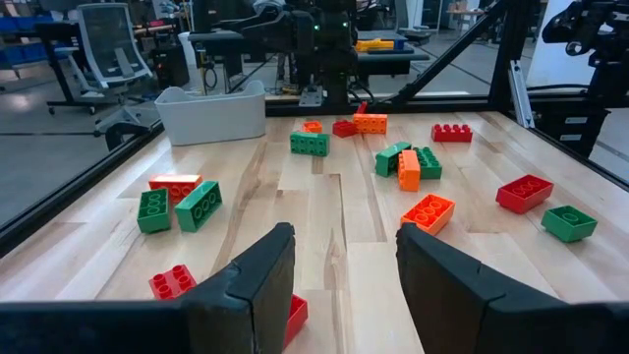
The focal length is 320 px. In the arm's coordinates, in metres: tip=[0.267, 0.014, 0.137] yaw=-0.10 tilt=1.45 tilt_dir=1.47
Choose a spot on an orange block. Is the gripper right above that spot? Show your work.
Orange block: pixel (430, 212)
Where the gripper would land: below the picture
Offset right in the picture ≈ 0.108 m
Offset up in the picture ≈ 0.198 m
Picture right, in the arm's axes = (cos(yaw), sin(yaw)) = (cos(-0.10), sin(-0.10)) = (0.995, -0.100)
Picture up, in the arm's axes = (-sin(yaw), cos(yaw)) = (0.100, 0.995)
Move = offset right · picture right + offset up · picture up = 0.108 · (0.995, -0.100) + 0.198 · (0.100, 0.995) = (0.127, 0.186) m
Target = tip + move = (0.267, 0.014) + (0.127, 0.186) = (0.394, 0.200) m
Distance to move = √(0.127² + 0.186²) = 0.225 m
Lined up (within 0.02 m)? 0.225 ≥ 0.02, so no
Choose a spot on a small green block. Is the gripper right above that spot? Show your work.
Small green block: pixel (153, 220)
Where the gripper would land: below the picture
Offset right in the picture ≈ -0.195 m
Offset up in the picture ≈ 0.204 m
Picture right, in the arm's axes = (cos(yaw), sin(yaw)) = (cos(-0.10), sin(-0.10)) = (0.995, -0.100)
Picture up, in the arm's axes = (-sin(yaw), cos(yaw)) = (0.100, 0.995)
Move = offset right · picture right + offset up · picture up = -0.195 · (0.995, -0.100) + 0.204 · (0.100, 0.995) = (-0.174, 0.222) m
Target = tip + move = (0.267, 0.014) + (-0.174, 0.222) = (0.093, 0.236) m
Distance to move = √((-0.174)² + 0.222²) = 0.282 m
Lined up (within 0.02 m)? 0.282 ≥ 0.02, so no
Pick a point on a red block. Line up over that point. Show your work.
Red block: pixel (523, 195)
Where the gripper would land: below the picture
Offset right in the picture ≈ 0.222 m
Offset up in the picture ≈ 0.224 m
Picture right, in the arm's axes = (cos(yaw), sin(yaw)) = (cos(-0.10), sin(-0.10)) = (0.995, -0.100)
Picture up, in the arm's axes = (-sin(yaw), cos(yaw)) = (0.100, 0.995)
Move = offset right · picture right + offset up · picture up = 0.222 · (0.995, -0.100) + 0.224 · (0.100, 0.995) = (0.243, 0.201) m
Target = tip + move = (0.267, 0.014) + (0.243, 0.201) = (0.510, 0.215) m
Distance to move = √(0.243² + 0.201²) = 0.315 m
Already lined up (within 0.02 m)? 0.315 ≥ 0.02, so no
